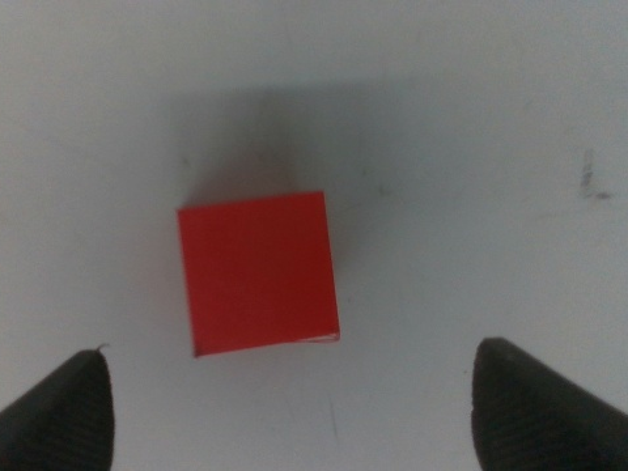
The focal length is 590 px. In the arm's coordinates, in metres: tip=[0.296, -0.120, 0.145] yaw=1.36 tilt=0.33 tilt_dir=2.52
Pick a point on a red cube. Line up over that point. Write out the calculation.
Red cube: at (258, 274)
Going straight down, the gripper lands at: (259, 307)
Offset right in the image ≈ 0.001 m
Offset up in the image ≈ 0.010 m
Image right, in the arm's axes = (cos(yaw), sin(yaw)) = (cos(1.36), sin(1.36)) = (0.209, 0.978)
Image up, in the arm's axes = (-sin(yaw), cos(yaw)) = (-0.978, 0.209)
Move = offset right × image right + offset up × image up = 0.001 × (0.209, 0.978) + 0.010 × (-0.978, 0.209) = (-0.010, 0.003) m
Goal = tip + move = (0.296, -0.120) + (-0.010, 0.003) = (0.286, -0.117) m
Distance to move = √((-0.010)² + 0.003²) = 0.010 m
Already lined up (within 0.02 m)? 0.010 < 0.02, so yes
